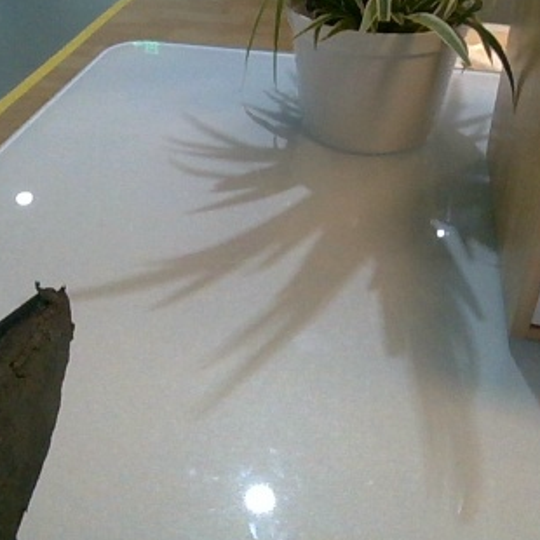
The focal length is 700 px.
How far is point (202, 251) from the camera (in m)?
0.554
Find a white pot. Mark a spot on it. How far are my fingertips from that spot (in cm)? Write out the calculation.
Where the fingertips would meet: pixel (347, 318), depth ≈ 10.2 cm
White pot: pixel (370, 87), depth ≈ 63.2 cm
Forward = object depth - fingertip depth = 63.2 - 10.2 = 53.0 cm
Right of the fingertips ≈ 6.7 cm
Down from the fingertips ≈ -9.7 cm
Total distance = √(forward² + right² + down²) = √(53.0² + 6.7² + (-9.7)²) = 54.3 cm
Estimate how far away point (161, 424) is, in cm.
40.8
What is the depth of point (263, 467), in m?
0.384
